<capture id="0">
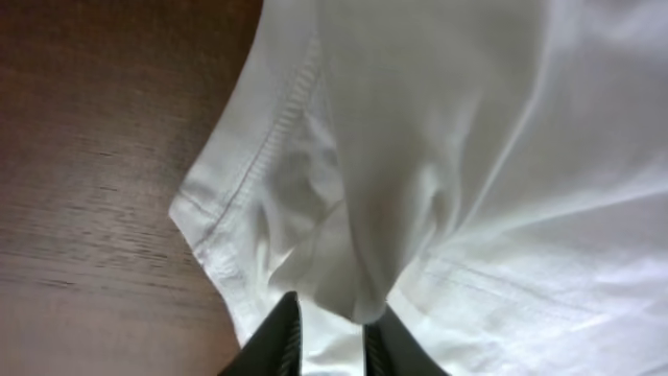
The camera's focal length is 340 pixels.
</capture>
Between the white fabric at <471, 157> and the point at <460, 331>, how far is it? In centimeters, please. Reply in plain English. Roughly 9.0 centimeters in a straight line.
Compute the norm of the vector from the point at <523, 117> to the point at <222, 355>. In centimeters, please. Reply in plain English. They're about 18.6 centimeters apart.
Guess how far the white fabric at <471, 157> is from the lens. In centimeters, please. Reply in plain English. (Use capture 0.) The white fabric at <471, 157> sits about 11.5 centimeters away.
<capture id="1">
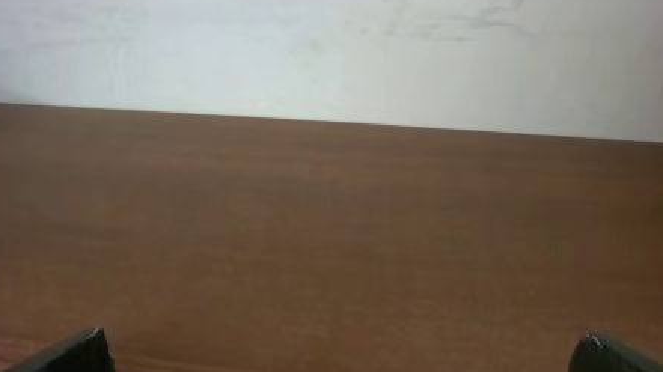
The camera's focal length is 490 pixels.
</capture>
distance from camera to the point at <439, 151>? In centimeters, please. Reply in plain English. Roughly 56.5 centimeters from the viewpoint.
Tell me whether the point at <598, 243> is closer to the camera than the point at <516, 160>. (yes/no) yes
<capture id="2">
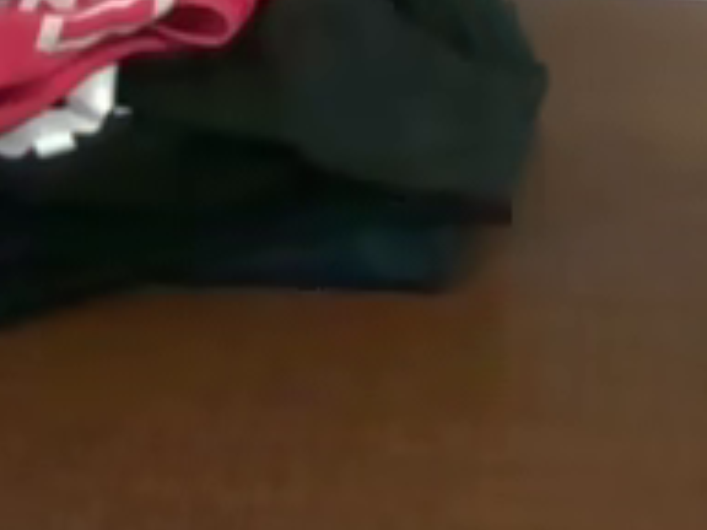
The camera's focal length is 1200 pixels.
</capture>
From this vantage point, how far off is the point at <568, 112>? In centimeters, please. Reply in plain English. Estimated at 50.4 centimeters.
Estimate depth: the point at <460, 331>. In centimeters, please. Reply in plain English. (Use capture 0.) Somewhere near 15.9 centimeters.
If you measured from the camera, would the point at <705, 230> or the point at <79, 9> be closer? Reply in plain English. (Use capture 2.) The point at <79, 9>, it seems.
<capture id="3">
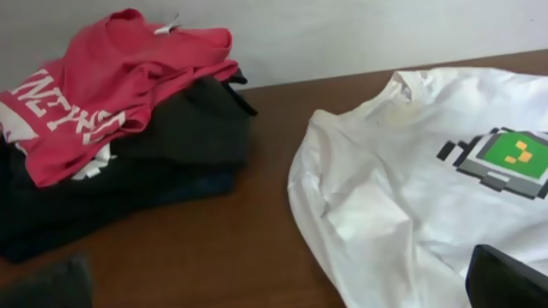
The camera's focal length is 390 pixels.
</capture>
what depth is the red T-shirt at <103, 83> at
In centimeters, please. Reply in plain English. It's 38.7 centimeters away.
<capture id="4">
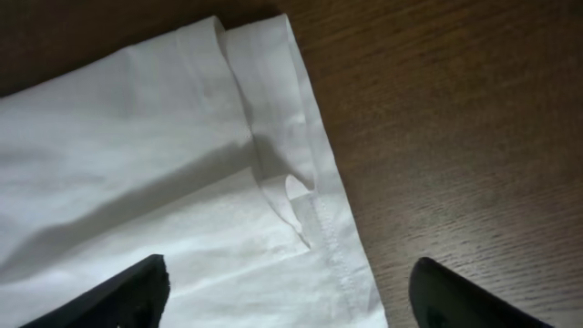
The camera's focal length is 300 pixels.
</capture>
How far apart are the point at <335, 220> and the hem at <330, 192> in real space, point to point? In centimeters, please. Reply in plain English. About 1.7 centimeters.
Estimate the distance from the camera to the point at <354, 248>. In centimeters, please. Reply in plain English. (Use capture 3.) The camera is 31.2 centimeters from the point at <354, 248>.
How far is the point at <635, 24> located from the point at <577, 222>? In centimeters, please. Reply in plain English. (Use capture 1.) ~27.2 centimeters
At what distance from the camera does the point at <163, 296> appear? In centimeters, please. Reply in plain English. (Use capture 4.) Roughly 9.2 centimeters.
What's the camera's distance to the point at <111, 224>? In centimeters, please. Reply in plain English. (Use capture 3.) 39.1 centimeters.
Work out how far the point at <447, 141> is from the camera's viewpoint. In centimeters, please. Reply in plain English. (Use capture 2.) Maybe 37.6 centimeters.
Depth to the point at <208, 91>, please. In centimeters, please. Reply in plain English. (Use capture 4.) Roughly 15.6 centimeters from the viewpoint.
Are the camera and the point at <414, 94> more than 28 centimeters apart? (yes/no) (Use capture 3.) yes
